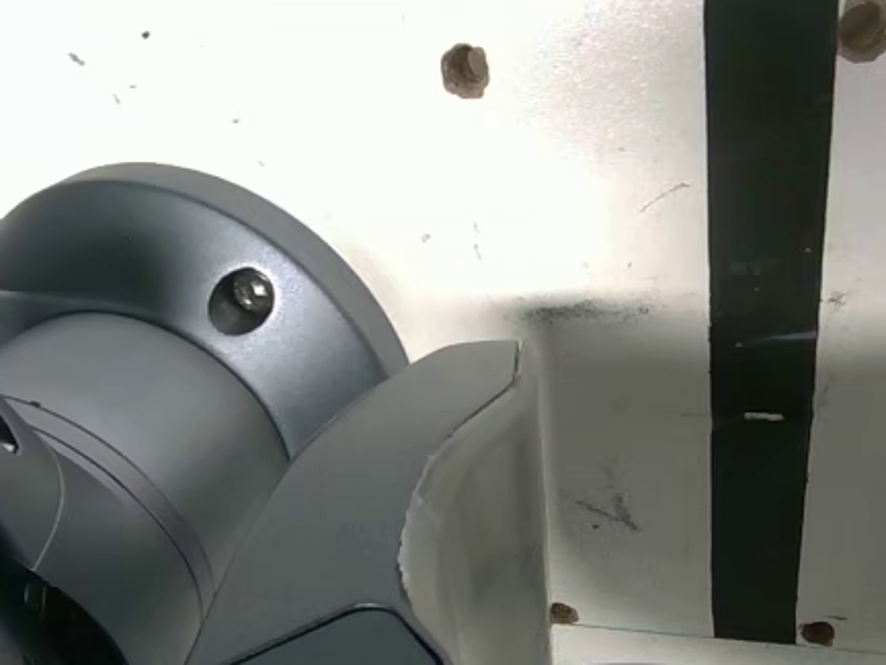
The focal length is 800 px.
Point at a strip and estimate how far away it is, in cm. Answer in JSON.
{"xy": [772, 300], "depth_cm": 14.9}
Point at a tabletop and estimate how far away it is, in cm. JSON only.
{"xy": [290, 33], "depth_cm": 14.0}
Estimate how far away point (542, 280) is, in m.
0.157
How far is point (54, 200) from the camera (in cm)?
15.4
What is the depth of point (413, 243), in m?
0.158
